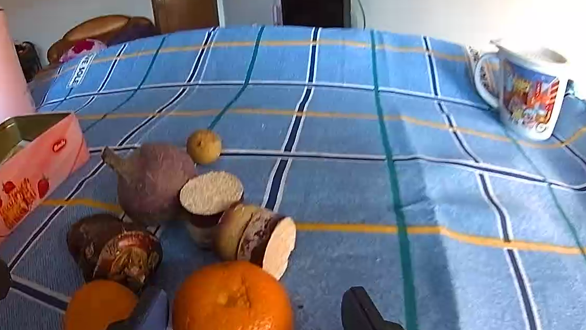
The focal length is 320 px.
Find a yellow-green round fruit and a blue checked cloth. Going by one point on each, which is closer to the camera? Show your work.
Yellow-green round fruit: pixel (204, 144), depth ≈ 22.8 cm
Blue checked cloth: pixel (502, 248), depth ≈ 14.7 cm
Comparison: 14.7 < 22.8
Answer: blue checked cloth
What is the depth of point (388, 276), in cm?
14.3
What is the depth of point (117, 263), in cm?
13.4
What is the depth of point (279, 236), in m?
0.141
